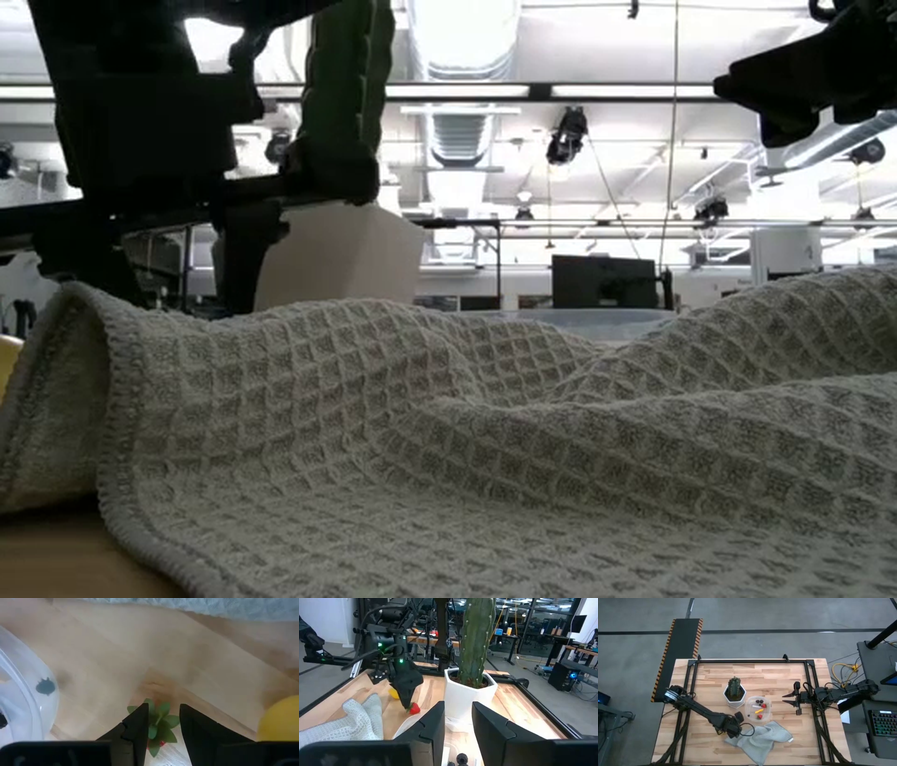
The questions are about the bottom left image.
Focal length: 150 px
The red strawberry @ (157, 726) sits 11.3 centimetres from the camera.
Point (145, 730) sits 8.7 centimetres from the camera.
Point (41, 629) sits 13.5 centimetres from the camera.
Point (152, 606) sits 10.2 centimetres from the camera.
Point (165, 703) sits 12.5 centimetres from the camera.
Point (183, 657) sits 10.9 centimetres from the camera.
